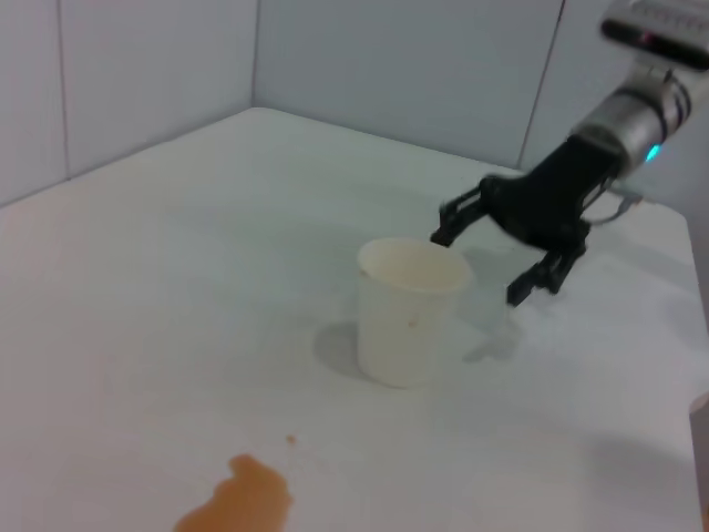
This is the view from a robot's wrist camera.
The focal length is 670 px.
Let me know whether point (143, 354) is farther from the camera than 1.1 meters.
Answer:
No
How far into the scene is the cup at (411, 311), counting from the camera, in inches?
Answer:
Roughly 16.0 inches from the viewpoint.
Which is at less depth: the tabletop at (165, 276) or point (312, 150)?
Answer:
The tabletop at (165, 276) is nearer the lens.
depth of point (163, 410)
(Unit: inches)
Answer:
Depth: 15.5 inches.
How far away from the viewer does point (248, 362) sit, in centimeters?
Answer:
Maybe 44.7 centimeters.
